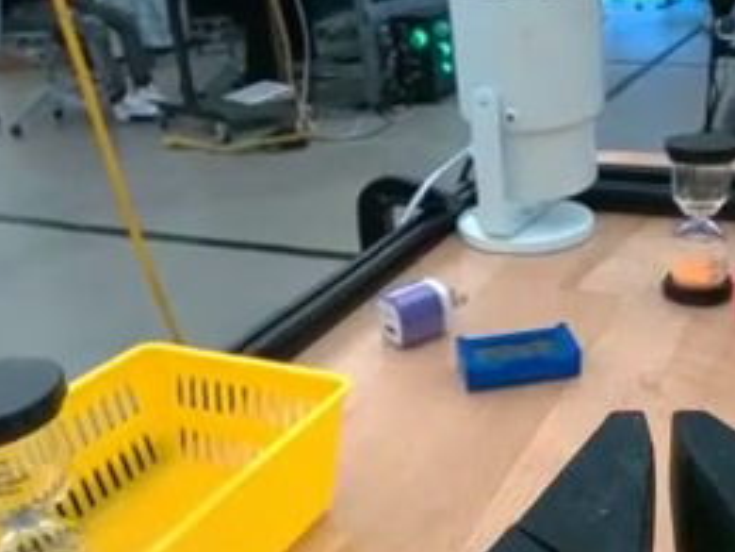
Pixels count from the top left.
From the lens, the spot at pixel <190, 227> is about 3.4 meters away.
The spot at pixel <250, 94> appears at a camera distance of 4.3 meters.
The spot at pixel <470, 326> sits 0.5 meters from the camera.
The distance from the camera to the spot at pixel <207, 295> comes out to 2.8 meters.
The spot at pixel <572, 397> is at a depth of 0.5 meters.
The depth offset of the spot at pixel <388, 159> relative to the spot at pixel <628, 321> is 3.3 meters.
